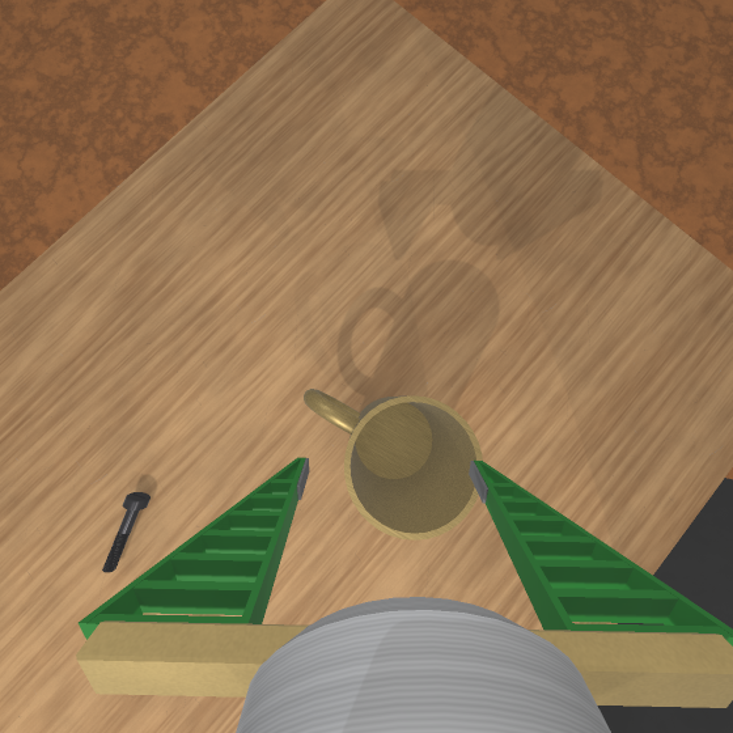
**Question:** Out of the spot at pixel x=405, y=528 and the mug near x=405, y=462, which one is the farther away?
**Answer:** It would be the mug near x=405, y=462.

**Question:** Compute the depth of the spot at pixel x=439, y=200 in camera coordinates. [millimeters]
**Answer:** 249 millimeters from the camera.

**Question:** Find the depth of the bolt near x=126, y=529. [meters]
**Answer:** Estimated at 0.206 meters.

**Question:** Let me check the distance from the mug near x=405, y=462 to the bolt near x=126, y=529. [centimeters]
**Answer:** ~21.0 centimeters

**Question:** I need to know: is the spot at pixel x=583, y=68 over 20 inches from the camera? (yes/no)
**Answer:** Yes.

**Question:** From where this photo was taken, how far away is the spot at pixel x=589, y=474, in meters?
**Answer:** Around 0.225 meters.

